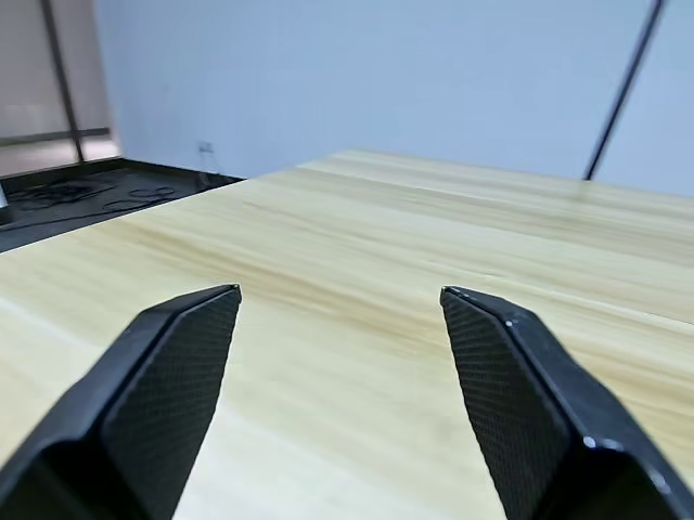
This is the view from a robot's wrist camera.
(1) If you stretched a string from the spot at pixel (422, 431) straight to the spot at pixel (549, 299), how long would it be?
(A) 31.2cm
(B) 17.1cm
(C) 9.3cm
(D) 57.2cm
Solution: (B) 17.1cm
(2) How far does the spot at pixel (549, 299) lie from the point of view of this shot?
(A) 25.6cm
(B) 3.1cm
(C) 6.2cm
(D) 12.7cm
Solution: (A) 25.6cm
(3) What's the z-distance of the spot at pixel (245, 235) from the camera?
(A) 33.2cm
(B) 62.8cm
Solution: (A) 33.2cm
